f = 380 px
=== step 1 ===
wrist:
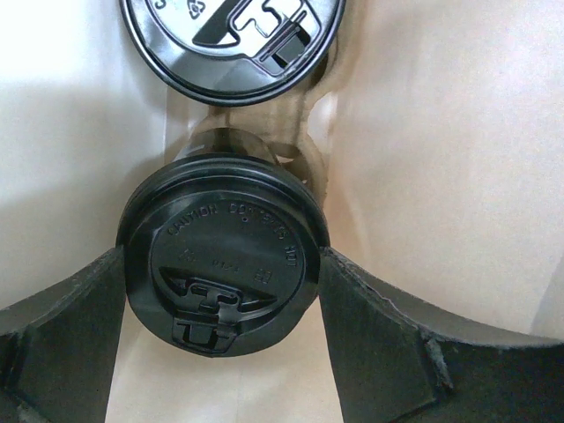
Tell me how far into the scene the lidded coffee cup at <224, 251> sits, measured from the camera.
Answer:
About 14.5cm
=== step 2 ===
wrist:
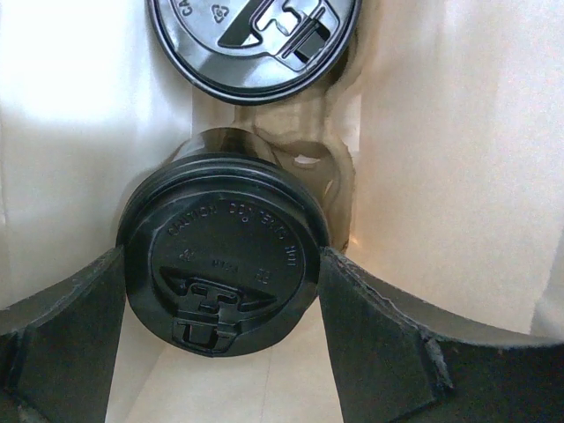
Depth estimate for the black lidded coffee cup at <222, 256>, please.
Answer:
About 14.4cm
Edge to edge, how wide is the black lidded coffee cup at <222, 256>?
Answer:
About 8.5cm
